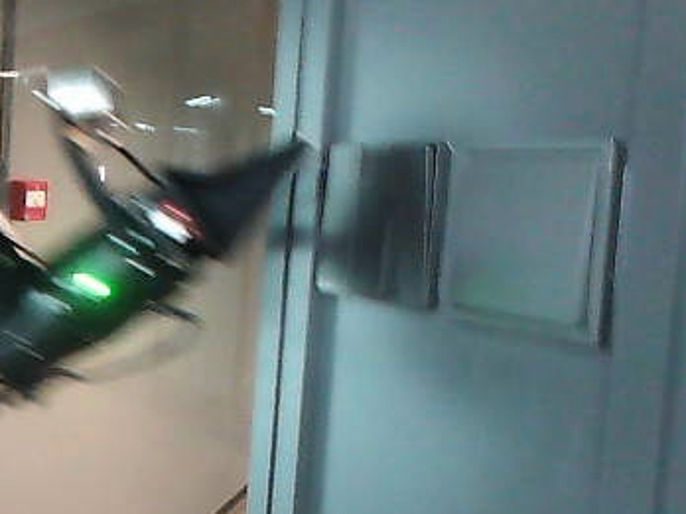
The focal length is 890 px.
**Question:** Is it point (683, 199) or point (123, 36) that's closer to the camera?
**Answer:** Point (683, 199) and point (123, 36) differ in depth, and the closer of them is point (683, 199).

**Question:** Work out how far point (614, 209) is from point (558, 233).
**Answer:** The vector from point (614, 209) to point (558, 233) has a length of 2.8 cm.

**Question:** nearer the camera? point (381, 22) or point (685, 176)
**Answer:** Of point (381, 22) and point (685, 176), the camera is closer to point (685, 176).

**Question:** Point (493, 310) — depth?
**Answer:** The distance from the camera to point (493, 310) is 43.2 cm.

**Question:** Please tell me the depth of point (614, 209) as seen from the camera.
**Answer:** Point (614, 209) appears at a camera distance of 38.3 cm.

**Question:** how far is it point (123, 36) to point (493, 310)
**Answer:** The distance separating point (123, 36) and point (493, 310) is roughly 211.5 cm.

**Question:** how far between point (685, 176) and point (683, 199)
**Answer:** The actual distance between point (685, 176) and point (683, 199) is close to 0.9 cm.

**Question:** Give me the depth of point (558, 233).
**Answer:** The distance from the camera to point (558, 233) is 40.2 cm.

